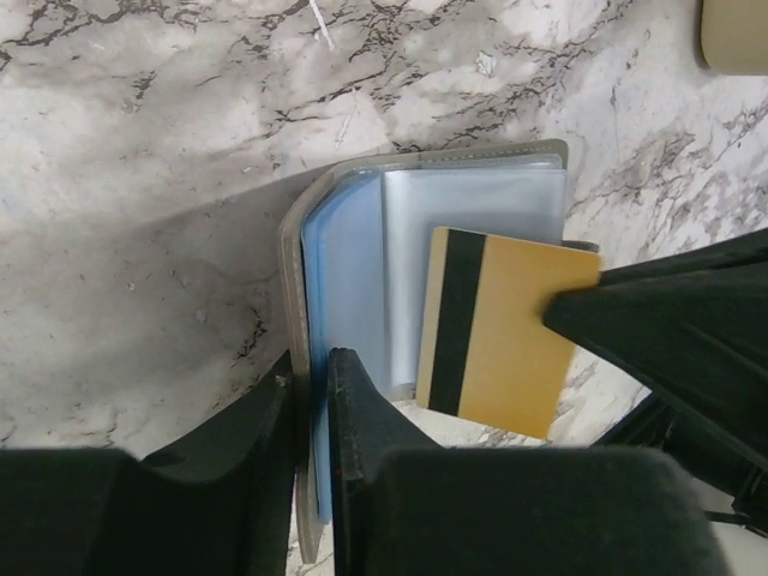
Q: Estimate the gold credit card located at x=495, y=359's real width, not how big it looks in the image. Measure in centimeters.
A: 5.2
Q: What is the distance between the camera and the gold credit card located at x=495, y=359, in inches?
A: 7.4
